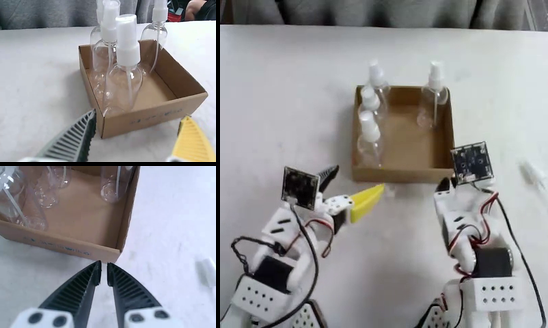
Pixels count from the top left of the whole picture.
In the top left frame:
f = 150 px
Operator: How far does the box wall @ <152, 115> lie from the point of view of this shot?
Robot: approximately 197 mm
Operator: From the spot at pixel <118, 139>, how far is the box wall @ <152, 115>?
Robot: approximately 54 mm
Operator: The spot at pixel <1, 108> is how far from the camera?
Robot: approximately 224 mm
Operator: Please tell me whether the spot at pixel <178, 44> or the spot at pixel <11, 117> is farther from the camera.
Robot: the spot at pixel <178, 44>
Operator: farther from camera: the spot at pixel <31, 103> than the spot at pixel <118, 139>?
Robot: yep
Operator: Compute the depth of the spot at pixel <14, 52> in camera coordinates.
Robot: approximately 325 mm
